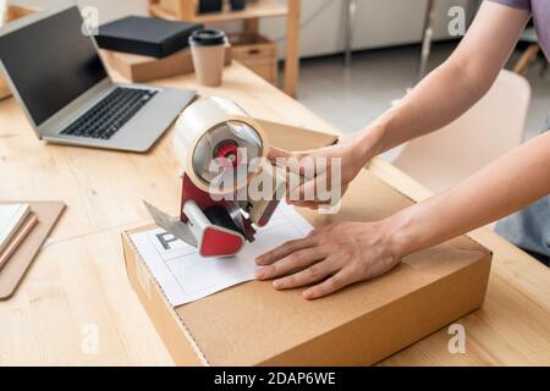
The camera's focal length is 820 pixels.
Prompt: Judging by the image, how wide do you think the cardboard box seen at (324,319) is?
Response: 0.28 metres

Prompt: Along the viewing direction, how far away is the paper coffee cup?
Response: 1.62 metres

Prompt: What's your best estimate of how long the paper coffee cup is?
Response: 0.11 metres

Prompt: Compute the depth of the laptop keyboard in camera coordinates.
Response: 1.48 metres

